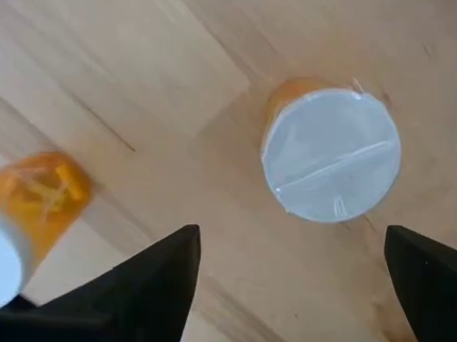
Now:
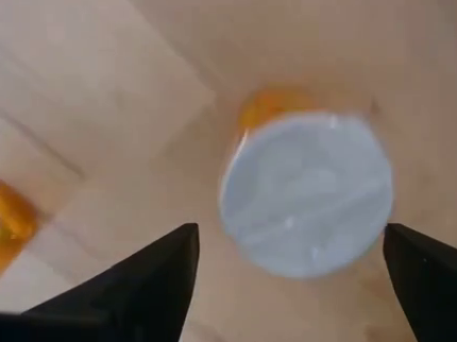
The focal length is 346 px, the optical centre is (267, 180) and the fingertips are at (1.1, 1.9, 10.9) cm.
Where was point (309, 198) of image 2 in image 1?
[335, 155]
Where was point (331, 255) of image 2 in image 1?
[348, 206]
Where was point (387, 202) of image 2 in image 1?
[396, 159]
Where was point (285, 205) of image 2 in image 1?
[315, 159]
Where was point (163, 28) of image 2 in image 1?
[208, 25]
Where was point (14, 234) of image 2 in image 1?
[74, 200]
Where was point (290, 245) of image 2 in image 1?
[318, 193]
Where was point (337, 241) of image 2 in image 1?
[353, 193]
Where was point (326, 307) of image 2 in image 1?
[337, 279]
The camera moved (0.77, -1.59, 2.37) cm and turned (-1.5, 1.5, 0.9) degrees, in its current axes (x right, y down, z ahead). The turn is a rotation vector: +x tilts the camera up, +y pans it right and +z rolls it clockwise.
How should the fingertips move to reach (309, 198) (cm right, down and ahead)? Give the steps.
Same point in image 1: (335, 155)
Lens distortion: small
With the camera's turn undone = (335, 155) rotated by (1.5, -1.5, -0.9) degrees = (325, 145)
Shift in y = 145 - 198 = -53 px
Pixels from centre = 145 - 180 = -35 px
Depth = (focal length * move down - pixels from centre * move ahead) / shift = (346 * (-1.59) - (-35) * 2.37) / (-53) = (-550.14 - (-82.95)) / (-53) = -467.19 / (-53) = 8.8 cm
Right of the camera = (x - centre x) * depth / focal length = (309 - 267) * 8.8 / 346 = 1.1 cm
Down from the camera = (y - centre y) * depth / focal length = (198 - 180) * 8.8 / 346 = 0.5 cm
From the fingertips = (right, down, depth) - fingertips = (1.1, 0.5, 8.8) - (1.1, 1.9, 10.9) = (0.0, -1.4, -2.1) cm
Between the fingers? no
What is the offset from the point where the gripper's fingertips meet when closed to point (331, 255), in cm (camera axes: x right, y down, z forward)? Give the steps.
Same point in image 1: (348, 206)
Lens distortion: small
With the camera's turn undone = (348, 206) rotated by (1.5, -1.5, -0.9) degrees = (339, 196)
Shift in y = 196 - 255 = -59 px
Pixels from centre = 196 - 180 = 16 px
Depth = (focal length * move down - pixels from centre * move ahead) / shift = (346 * (-1.59) - 16 * 2.37) / (-59) = (-550.14 - 37.92) / (-59) = -588.06 / (-59) = 10.0 cm
Right of the camera = (x - centre x) * depth / focal length = (331 - 267) * 10.0 / 346 = 1.8 cm
Down from the camera = (y - centre y) * depth / focal length = (255 - 180) * 10.0 / 346 = 2.2 cm
From the fingertips = (right, down, depth) - fingertips = (1.8, 2.2, 10.0) - (1.1, 1.9, 10.9) = (0.7, 0.3, -0.9) cm
Between the fingers? yes
